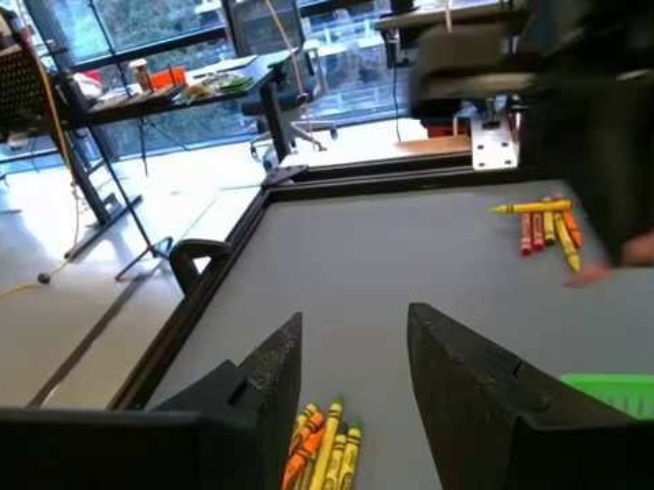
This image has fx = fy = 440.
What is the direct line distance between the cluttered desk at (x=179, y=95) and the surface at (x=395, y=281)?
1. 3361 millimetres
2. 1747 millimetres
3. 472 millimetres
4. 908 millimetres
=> 2. 1747 millimetres
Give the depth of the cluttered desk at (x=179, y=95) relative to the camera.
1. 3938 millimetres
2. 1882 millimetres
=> 2. 1882 millimetres
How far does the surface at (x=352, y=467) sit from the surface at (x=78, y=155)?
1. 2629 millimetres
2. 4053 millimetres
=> 1. 2629 millimetres
